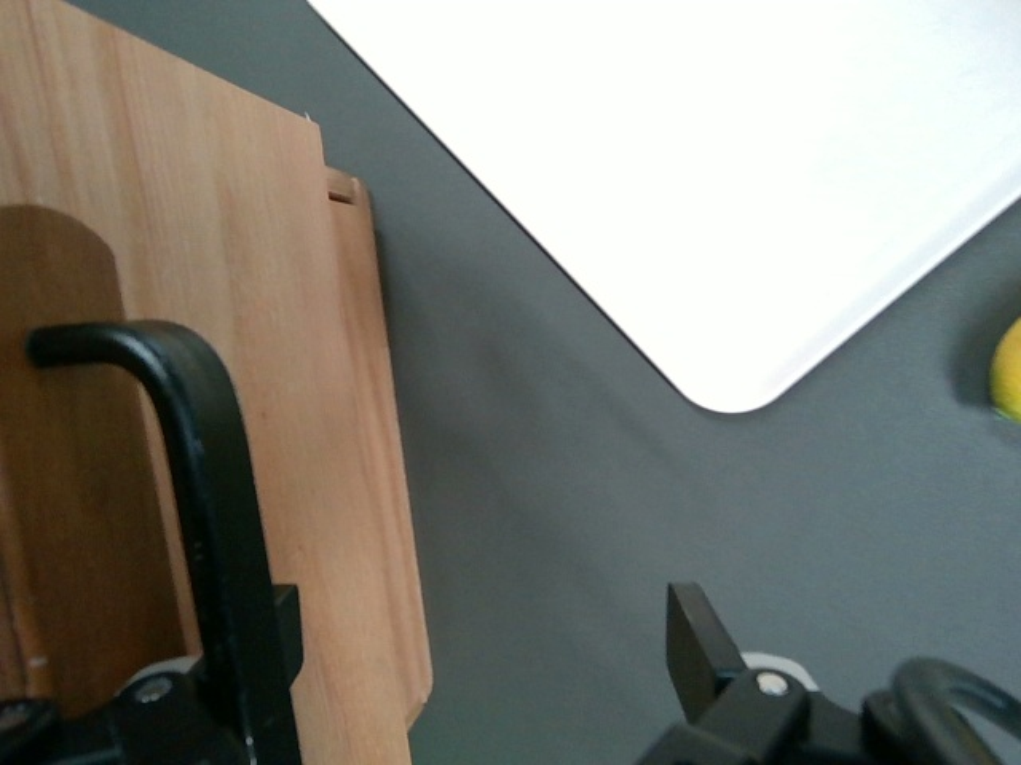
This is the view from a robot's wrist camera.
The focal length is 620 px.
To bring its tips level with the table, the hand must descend 222 mm.
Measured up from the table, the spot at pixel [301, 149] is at 146 mm.
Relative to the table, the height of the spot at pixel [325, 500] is 173 mm.
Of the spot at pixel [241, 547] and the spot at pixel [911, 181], the spot at pixel [911, 181] is lower.
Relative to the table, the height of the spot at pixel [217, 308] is 211 mm.
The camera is 359 mm above the table.
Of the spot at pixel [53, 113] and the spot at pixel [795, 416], the spot at pixel [795, 416] is lower.
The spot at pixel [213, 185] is 201 mm above the table.
